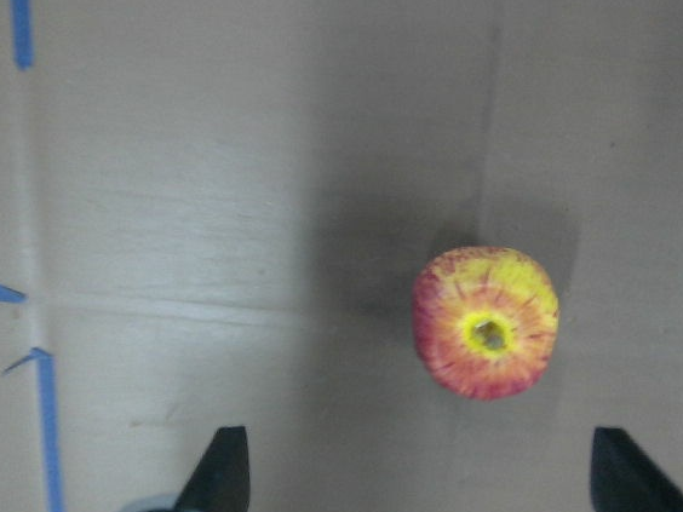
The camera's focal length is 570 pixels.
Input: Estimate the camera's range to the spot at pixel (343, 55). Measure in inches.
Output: 10.7 inches.
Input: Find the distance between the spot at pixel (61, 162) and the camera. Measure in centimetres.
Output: 29.9 centimetres.
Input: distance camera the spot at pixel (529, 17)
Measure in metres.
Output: 0.260 metres.
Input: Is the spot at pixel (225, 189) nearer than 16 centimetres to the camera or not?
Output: No.
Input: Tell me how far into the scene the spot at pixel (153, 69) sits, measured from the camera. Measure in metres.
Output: 0.283 metres.
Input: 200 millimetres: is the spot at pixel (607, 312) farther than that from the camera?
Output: Yes.
